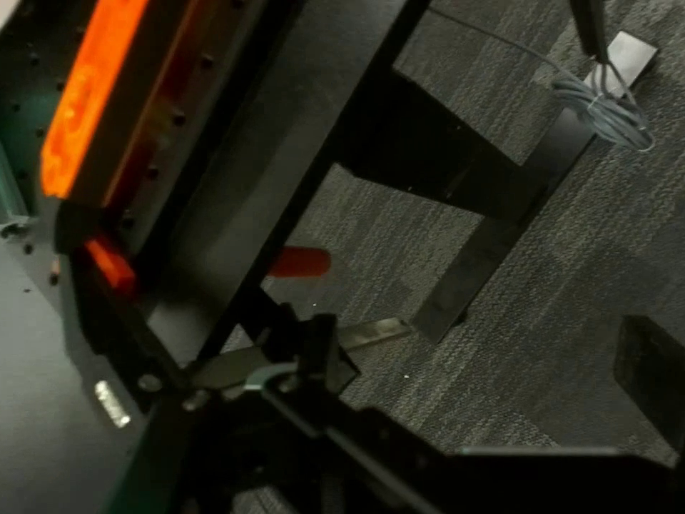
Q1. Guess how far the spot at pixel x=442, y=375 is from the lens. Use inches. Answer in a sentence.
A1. The camera is separated from the spot at pixel x=442, y=375 by 41.1in.

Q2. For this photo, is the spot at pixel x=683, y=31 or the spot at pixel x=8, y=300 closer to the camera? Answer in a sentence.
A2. Between the spot at pixel x=683, y=31 and the spot at pixel x=8, y=300, the one closer to the camera is the spot at pixel x=8, y=300.

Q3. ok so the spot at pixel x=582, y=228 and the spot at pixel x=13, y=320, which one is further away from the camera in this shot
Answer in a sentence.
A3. For the spot at pixel x=582, y=228 versus the spot at pixel x=13, y=320, the deeper object is the spot at pixel x=582, y=228.

